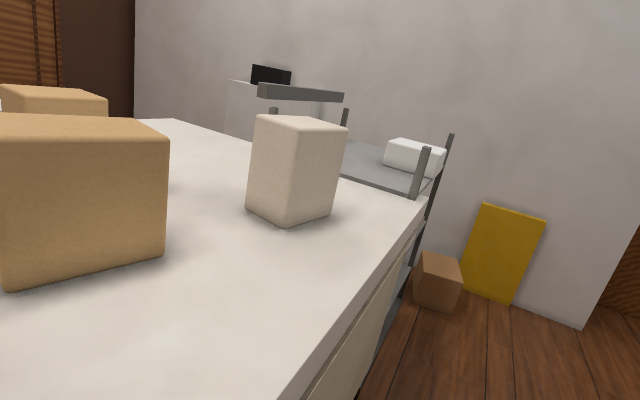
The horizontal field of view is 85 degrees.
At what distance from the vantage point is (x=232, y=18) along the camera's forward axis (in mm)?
2632

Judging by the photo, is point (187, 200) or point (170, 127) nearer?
point (187, 200)

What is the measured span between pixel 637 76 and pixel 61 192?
234.9 cm

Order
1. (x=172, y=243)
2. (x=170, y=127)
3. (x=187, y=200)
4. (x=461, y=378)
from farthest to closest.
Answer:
(x=461, y=378), (x=170, y=127), (x=187, y=200), (x=172, y=243)

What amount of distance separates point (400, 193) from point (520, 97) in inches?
53.96

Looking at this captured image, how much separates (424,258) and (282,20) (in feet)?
6.129

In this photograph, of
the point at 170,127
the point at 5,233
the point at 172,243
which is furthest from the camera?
the point at 170,127

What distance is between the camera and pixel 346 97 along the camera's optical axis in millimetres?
2385

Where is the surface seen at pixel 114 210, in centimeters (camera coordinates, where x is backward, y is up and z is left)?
(-43.7, -1.3, 25.5)

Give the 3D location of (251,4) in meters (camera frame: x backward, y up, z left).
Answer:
(-2.538, 1.411, 0.494)

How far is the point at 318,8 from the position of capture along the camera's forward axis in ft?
7.652

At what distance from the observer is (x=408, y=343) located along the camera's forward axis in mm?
1684

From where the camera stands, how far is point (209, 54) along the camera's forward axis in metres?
2.795

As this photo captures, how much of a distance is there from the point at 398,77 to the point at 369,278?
1903mm

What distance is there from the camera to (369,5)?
7.181 ft

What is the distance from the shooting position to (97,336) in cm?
36.1

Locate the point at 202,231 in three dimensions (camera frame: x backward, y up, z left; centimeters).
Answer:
(-61.2, -5.5, 20.5)

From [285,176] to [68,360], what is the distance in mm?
410

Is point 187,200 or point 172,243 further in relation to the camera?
point 187,200

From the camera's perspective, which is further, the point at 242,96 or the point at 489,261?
the point at 242,96

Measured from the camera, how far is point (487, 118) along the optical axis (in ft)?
6.708

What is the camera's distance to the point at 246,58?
265.6cm

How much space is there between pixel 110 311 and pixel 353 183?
78.7 centimetres
